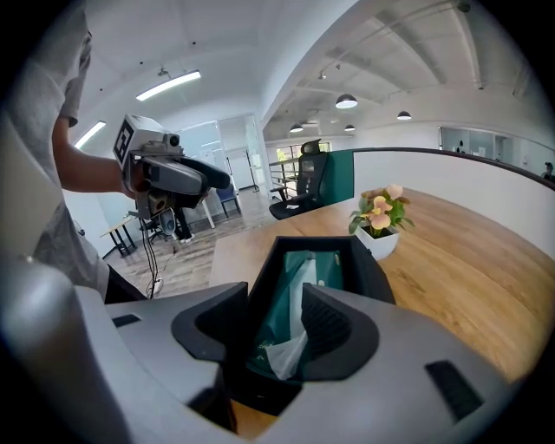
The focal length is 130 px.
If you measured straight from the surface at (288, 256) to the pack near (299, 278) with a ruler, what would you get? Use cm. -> About 5 cm.
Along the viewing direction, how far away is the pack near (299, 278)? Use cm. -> About 14 cm.
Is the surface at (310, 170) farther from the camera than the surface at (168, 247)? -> No.
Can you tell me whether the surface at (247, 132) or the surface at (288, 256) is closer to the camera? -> The surface at (288, 256).
